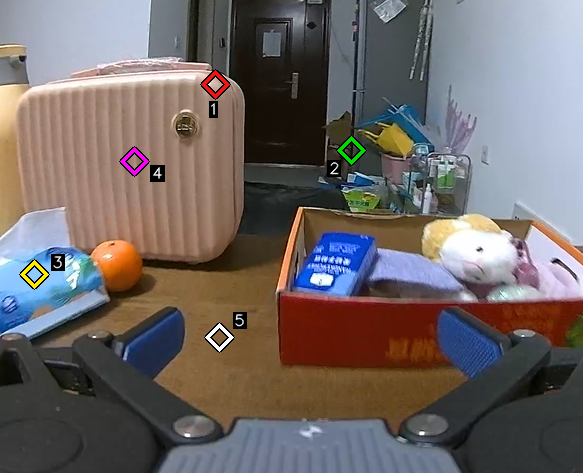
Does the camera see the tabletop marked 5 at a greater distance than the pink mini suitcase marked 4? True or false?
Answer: False.
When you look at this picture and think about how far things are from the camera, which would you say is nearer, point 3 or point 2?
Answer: point 3
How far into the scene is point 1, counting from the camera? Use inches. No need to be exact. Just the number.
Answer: 16
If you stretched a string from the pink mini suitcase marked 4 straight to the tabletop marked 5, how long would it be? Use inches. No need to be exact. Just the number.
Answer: 9
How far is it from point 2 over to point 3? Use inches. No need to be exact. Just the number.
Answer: 120
